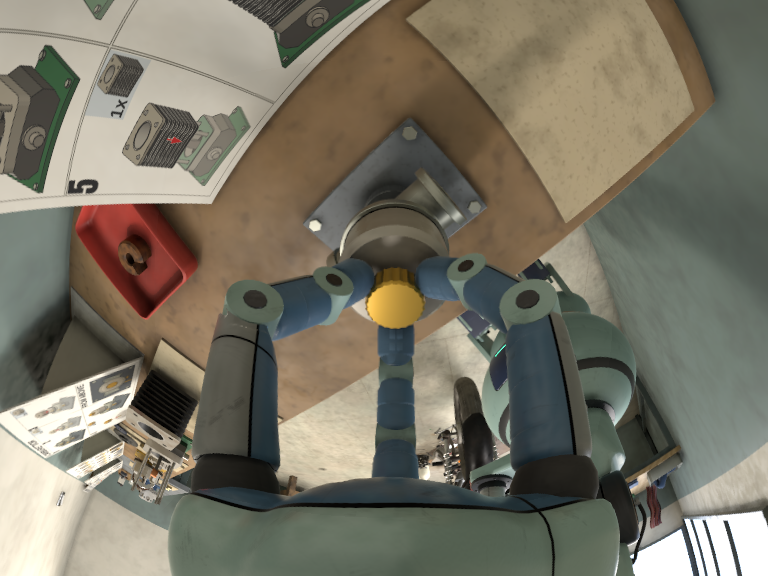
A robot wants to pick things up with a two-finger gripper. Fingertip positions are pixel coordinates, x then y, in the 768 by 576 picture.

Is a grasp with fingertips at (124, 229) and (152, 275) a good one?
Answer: Yes

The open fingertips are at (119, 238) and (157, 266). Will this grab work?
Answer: Yes

